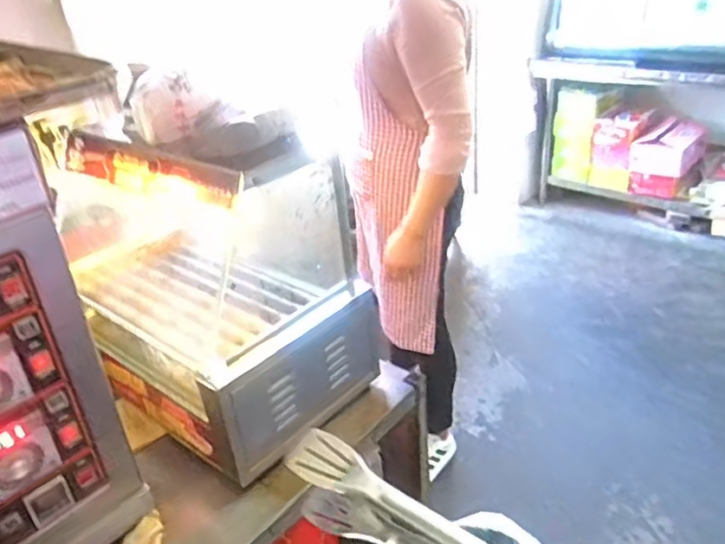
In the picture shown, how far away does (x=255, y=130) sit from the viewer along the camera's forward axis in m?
0.866

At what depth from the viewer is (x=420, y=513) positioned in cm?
47.0

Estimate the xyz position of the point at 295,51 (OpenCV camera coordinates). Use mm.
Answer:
(-166, -549, 1542)

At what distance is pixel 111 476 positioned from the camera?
2.828ft

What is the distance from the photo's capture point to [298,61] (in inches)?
61.29

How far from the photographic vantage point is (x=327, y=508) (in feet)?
1.823

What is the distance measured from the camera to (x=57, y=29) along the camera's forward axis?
1.482 meters

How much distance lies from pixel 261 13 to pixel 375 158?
0.470 meters

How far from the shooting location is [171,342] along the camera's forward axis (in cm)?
98.4

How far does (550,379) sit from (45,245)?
74.18 inches

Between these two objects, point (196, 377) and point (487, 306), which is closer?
point (196, 377)

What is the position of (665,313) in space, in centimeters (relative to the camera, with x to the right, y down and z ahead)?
(126.3, 17.2, 257.9)

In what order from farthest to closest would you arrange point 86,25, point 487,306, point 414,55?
point 487,306 > point 86,25 > point 414,55

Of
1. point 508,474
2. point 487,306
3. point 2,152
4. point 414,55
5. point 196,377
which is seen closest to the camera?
point 2,152

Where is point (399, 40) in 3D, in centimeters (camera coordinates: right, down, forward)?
(7.1, -44.2, 118.1)

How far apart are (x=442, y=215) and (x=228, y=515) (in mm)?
759

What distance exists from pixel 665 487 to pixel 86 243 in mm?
1684

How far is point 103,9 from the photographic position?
150.8 centimetres

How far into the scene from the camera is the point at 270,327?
1.053 m

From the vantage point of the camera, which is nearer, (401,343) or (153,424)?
(153,424)

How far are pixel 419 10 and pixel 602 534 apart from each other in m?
1.501

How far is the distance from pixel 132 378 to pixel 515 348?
65.06 inches

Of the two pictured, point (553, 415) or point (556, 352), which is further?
point (556, 352)
